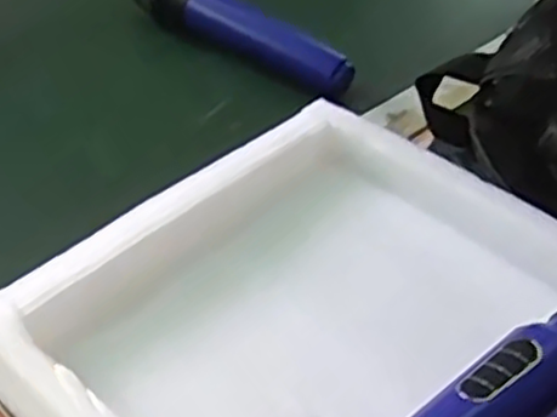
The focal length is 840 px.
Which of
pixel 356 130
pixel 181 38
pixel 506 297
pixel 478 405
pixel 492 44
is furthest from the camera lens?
pixel 181 38

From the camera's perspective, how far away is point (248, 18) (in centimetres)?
69.3

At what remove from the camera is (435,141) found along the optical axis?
2.017ft

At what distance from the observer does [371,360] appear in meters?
0.445

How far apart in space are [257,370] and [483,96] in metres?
0.283

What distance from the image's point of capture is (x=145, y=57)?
659mm

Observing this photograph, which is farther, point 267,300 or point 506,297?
point 506,297

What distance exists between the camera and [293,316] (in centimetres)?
44.5

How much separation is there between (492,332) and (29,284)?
9.75 inches

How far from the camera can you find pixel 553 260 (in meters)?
0.496

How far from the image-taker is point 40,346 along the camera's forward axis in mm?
388

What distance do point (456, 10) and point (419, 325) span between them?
0.666m

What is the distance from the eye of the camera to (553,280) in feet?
1.632

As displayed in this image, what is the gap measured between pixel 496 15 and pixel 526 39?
41.2 centimetres

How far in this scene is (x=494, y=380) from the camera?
396 mm

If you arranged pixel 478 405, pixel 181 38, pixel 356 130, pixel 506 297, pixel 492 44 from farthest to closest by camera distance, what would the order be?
pixel 181 38 > pixel 492 44 > pixel 356 130 > pixel 506 297 > pixel 478 405

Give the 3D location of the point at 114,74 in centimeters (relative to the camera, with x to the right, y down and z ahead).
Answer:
(-12.5, -10.2, 63.7)

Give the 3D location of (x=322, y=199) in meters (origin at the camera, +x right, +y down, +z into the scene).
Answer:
(0.025, -0.005, 0.499)

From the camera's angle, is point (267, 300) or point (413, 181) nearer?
point (267, 300)

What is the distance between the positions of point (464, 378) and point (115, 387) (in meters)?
0.160

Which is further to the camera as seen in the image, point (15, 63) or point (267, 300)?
point (15, 63)

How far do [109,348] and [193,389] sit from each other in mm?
45

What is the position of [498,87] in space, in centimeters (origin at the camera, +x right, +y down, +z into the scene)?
(14.9, -8.2, 60.2)
